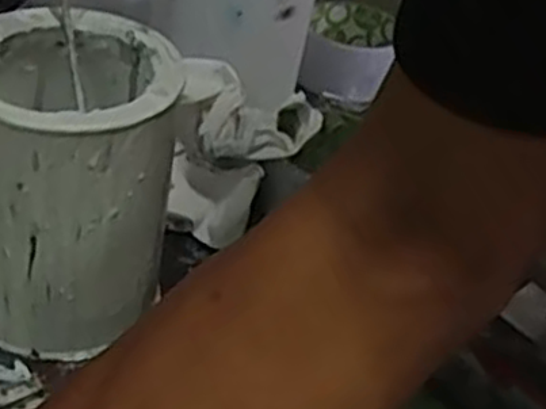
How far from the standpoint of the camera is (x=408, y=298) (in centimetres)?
31.8

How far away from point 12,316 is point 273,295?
0.164m

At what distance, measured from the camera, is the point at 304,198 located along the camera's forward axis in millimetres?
328

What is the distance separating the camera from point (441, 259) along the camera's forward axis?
0.321 m

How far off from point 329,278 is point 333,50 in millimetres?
362

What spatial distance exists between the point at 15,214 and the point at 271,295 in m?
0.133

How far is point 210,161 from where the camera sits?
530 millimetres

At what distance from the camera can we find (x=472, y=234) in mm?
322

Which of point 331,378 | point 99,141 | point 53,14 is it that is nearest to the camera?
point 331,378

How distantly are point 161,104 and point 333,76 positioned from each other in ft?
1.004

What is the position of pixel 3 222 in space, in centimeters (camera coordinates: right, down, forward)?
(-12.1, 0.8, 38.2)

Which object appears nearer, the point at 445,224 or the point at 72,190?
the point at 445,224

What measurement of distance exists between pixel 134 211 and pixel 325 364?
0.131 meters

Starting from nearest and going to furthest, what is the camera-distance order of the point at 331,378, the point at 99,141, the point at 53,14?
1. the point at 331,378
2. the point at 99,141
3. the point at 53,14

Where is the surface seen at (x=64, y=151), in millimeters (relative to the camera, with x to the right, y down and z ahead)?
(-87, -22, 356)

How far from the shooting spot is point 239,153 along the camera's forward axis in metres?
0.523

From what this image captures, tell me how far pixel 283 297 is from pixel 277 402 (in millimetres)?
36

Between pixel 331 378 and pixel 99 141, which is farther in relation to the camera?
pixel 99 141

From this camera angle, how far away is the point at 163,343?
1.017 ft

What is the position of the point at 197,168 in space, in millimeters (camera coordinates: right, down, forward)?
(-46, -22, 532)

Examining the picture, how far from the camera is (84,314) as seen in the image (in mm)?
417

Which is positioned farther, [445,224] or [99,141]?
[99,141]

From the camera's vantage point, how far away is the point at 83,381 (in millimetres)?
312
